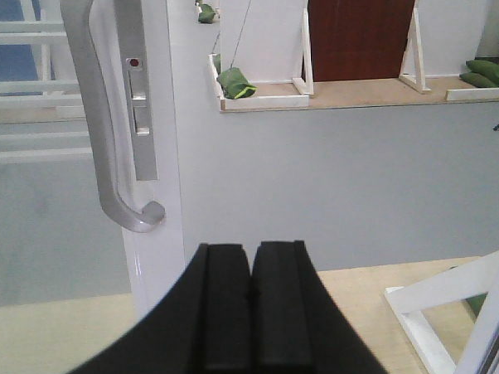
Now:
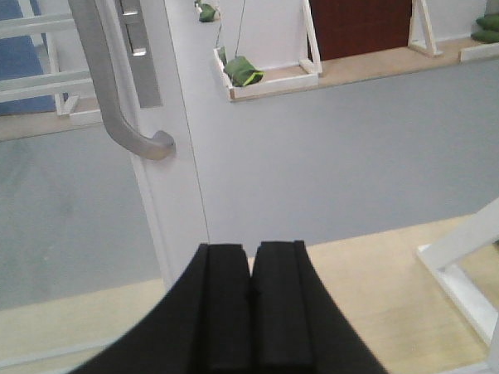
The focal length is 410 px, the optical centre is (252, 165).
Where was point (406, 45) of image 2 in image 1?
[397, 77]
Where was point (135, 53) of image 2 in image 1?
[138, 132]
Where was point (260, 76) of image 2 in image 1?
[252, 91]
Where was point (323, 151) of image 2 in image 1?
[306, 177]
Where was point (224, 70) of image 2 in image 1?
[217, 79]
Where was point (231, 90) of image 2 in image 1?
[222, 101]
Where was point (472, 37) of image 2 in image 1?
[461, 78]
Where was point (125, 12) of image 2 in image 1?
[134, 97]
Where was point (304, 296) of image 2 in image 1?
on the gripper
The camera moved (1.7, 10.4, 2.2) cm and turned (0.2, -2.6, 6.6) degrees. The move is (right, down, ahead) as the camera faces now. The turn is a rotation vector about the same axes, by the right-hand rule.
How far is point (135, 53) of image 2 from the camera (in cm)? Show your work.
In image 1: (138, 132)
Lens distortion: small
Corrected for the turn = (138, 132) rotated by (-0.2, 2.6, -6.6) degrees = (155, 146)
Disparity in y = 146 - 53 = 93 px
Pixels from centre = 146 - 165 = -19 px
Depth = (focal length × move down - pixels from centre × move ahead) / disparity = (410 × 10.4 - (-19) × 2.2) / 93 = (4264 - (-41.8)) / 93 = 4305.8 / 93 = 46.3 cm
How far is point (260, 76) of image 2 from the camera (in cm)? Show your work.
In image 1: (252, 91)
Lens distortion: small
Corrected for the turn = (252, 91) rotated by (-0.2, 2.6, -6.6) degrees = (262, 92)
Disparity in y = 92 - 76 = 16 px
Pixels from centre = 92 - 165 = -73 px
Depth = (focal length × move down - pixels from centre × move ahead) / disparity = (410 × 10.4 - (-73) × 2.2) / 16 = (4264 - (-160.6)) / 16 = 4424.6 / 16 = 276.5 cm
